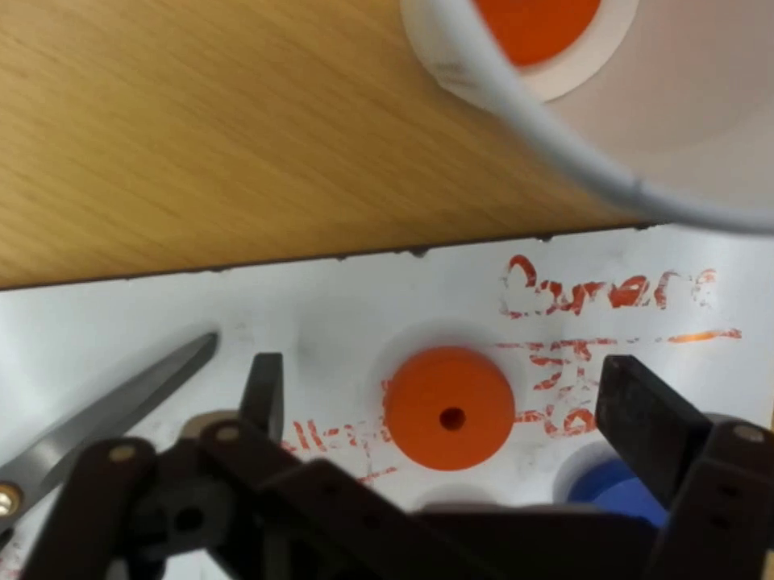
> If this photo were printed and then turned round through a half circle, which side would the white cup be on, left or right?
left
> If a robot that mixes up left and right were told to grab the one on the left in this view, which of the white cup or the orange disc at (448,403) would it grab?
the white cup
> If you convert top-origin pixel y to y-up coordinates using y' = height - y, which has the smaller y', the orange disc or the white cup?
the orange disc
